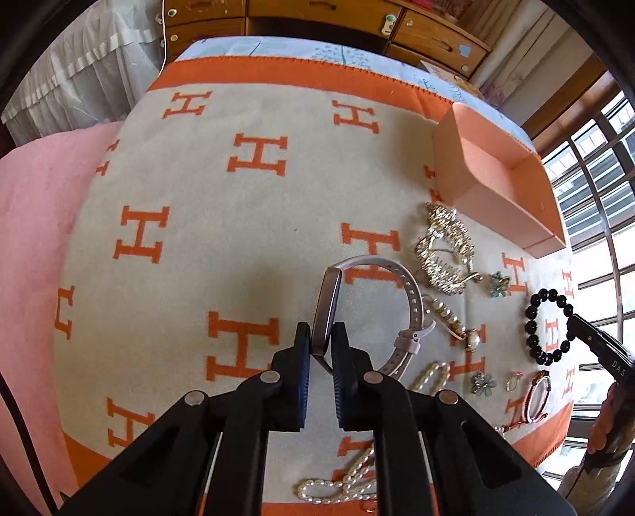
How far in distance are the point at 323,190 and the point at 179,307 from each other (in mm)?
131

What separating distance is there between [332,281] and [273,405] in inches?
2.92

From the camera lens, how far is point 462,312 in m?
0.171

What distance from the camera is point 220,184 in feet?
0.538

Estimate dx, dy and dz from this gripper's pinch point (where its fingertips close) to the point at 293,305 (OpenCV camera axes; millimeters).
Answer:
(-14, -12, 21)

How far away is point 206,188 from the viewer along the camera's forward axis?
0.530ft

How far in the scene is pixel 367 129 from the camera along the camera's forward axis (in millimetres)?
203

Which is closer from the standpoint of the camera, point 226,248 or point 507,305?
point 226,248

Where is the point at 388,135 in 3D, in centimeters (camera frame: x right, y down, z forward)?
(7.1, -13.0, 20.6)

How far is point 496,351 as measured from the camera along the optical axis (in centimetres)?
16.8

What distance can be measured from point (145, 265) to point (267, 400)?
0.430 feet

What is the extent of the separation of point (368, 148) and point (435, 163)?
7.3cm

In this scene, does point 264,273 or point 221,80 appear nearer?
point 264,273

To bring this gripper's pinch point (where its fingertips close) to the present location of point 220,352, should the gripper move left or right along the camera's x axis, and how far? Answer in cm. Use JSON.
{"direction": "left", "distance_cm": 5.9}

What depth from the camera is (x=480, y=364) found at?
162 mm

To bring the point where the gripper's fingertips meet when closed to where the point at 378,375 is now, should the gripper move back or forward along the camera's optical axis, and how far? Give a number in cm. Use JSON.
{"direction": "back", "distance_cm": 4.5}

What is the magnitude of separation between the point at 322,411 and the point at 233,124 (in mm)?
236

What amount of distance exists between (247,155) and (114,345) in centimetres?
17.6

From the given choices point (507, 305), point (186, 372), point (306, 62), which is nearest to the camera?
point (186, 372)

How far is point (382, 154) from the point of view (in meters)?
0.197

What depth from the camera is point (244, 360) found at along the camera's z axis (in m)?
0.138

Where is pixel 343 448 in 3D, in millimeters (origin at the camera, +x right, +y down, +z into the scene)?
(18, 121, 132)

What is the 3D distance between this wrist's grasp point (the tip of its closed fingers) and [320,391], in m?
0.044

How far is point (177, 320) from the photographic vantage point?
0.136 meters

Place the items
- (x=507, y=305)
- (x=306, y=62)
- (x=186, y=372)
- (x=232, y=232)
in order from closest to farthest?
(x=186, y=372) → (x=232, y=232) → (x=507, y=305) → (x=306, y=62)

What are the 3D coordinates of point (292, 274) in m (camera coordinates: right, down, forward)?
(-0.015, 0.004, 0.156)

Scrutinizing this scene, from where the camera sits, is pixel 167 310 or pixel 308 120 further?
pixel 308 120
